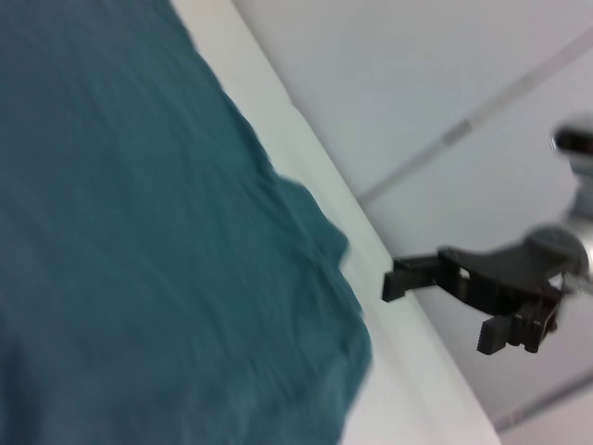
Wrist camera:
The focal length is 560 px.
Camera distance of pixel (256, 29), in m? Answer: approximately 0.950 meters
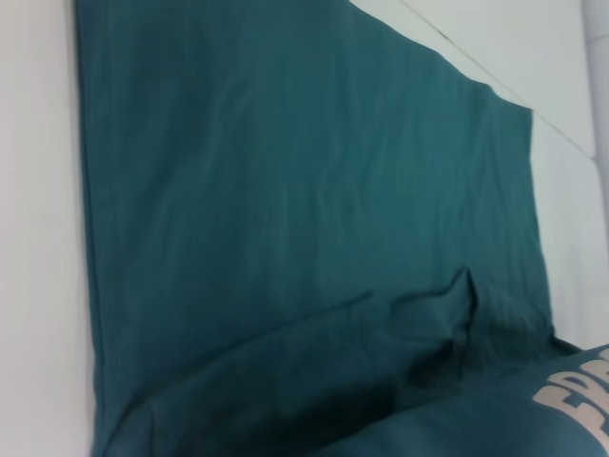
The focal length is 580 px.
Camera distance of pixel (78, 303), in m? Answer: approximately 0.243 meters
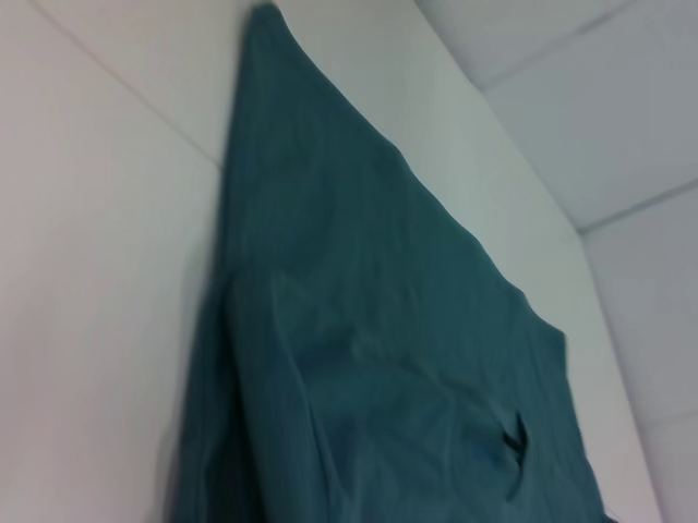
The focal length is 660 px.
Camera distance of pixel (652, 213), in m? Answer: approximately 1.108 meters
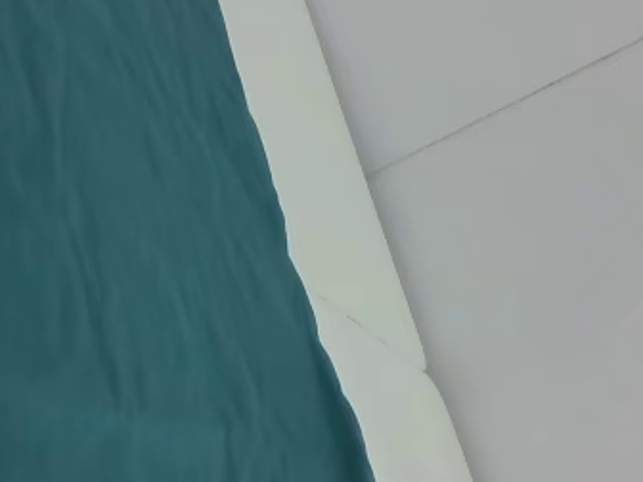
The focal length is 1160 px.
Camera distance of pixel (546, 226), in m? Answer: approximately 0.933 meters
